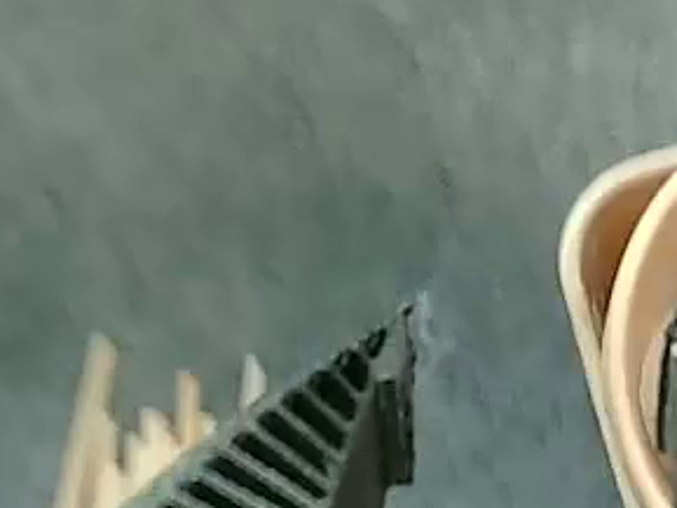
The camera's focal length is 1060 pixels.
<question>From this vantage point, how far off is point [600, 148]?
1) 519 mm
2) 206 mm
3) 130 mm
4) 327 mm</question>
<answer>4</answer>
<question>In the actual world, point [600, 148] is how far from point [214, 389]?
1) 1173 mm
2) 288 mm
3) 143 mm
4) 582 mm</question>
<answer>3</answer>
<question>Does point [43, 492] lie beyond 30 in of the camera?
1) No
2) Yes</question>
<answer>1</answer>
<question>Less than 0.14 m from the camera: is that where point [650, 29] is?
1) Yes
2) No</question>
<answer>2</answer>
